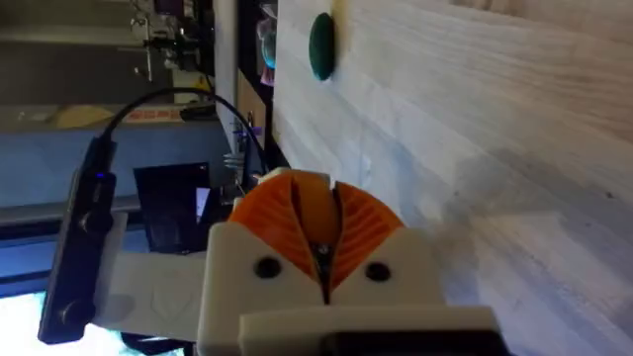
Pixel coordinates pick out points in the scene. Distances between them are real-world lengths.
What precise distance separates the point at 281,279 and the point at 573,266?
0.605ft

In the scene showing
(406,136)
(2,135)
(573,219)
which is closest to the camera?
(573,219)

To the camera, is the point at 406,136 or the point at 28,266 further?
the point at 28,266

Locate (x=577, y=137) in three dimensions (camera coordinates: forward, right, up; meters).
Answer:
(0.207, 0.147, 0.020)

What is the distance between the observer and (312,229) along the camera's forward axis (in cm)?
17.2

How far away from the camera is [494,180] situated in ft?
0.868

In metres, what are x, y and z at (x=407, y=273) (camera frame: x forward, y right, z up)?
(0.142, 0.034, -0.040)

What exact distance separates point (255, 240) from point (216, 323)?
4.0cm

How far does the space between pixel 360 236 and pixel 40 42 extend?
4.564 m

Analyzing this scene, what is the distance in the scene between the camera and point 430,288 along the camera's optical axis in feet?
0.447

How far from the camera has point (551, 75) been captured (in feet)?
0.713

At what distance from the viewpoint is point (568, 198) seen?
0.705 feet

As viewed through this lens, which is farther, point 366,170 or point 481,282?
point 366,170

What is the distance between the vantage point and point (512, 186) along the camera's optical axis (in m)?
0.250

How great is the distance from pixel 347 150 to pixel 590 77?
1.031 ft

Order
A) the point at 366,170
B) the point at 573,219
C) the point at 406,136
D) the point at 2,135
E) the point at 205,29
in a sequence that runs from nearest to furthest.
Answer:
the point at 573,219 → the point at 406,136 → the point at 366,170 → the point at 2,135 → the point at 205,29

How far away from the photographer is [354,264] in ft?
0.492

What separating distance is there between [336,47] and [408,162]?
22.0 cm

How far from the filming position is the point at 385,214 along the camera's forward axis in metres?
0.171

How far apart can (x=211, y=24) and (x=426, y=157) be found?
2964 mm

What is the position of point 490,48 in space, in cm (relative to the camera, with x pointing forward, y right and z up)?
(25.7, 12.1, 8.8)

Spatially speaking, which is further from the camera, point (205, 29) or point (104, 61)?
point (104, 61)

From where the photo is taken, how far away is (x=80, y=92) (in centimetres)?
351.3
